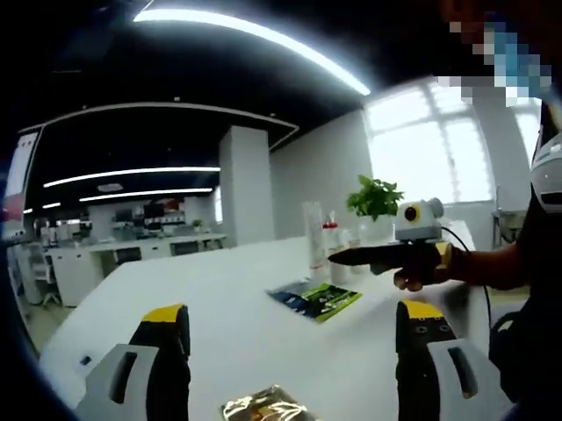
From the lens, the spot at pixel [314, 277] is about 424 mm away.
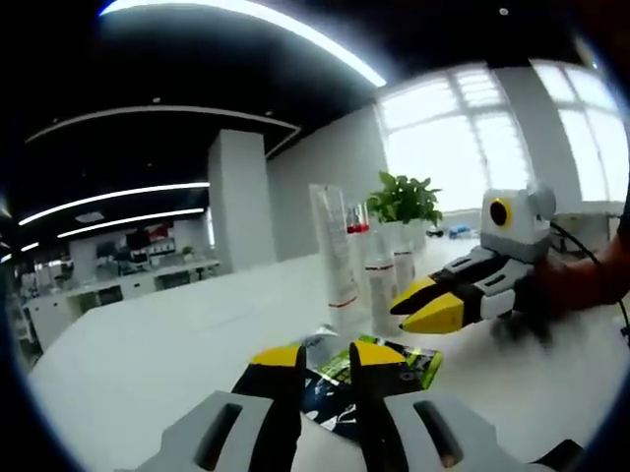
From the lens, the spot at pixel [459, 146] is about 1741 mm away.
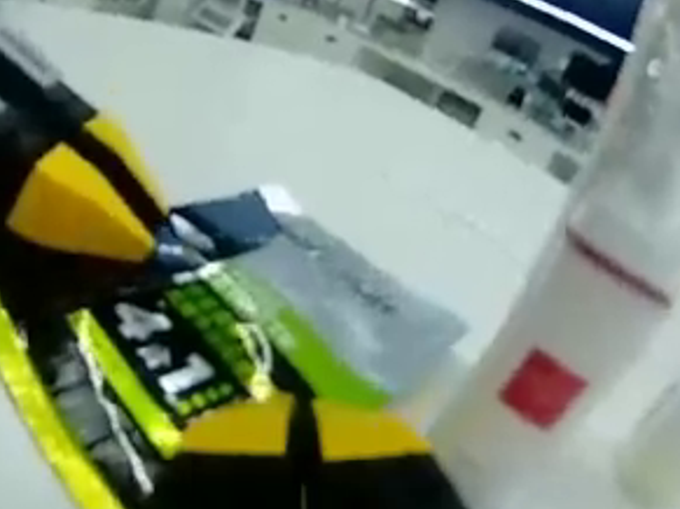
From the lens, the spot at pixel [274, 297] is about 179 mm away.
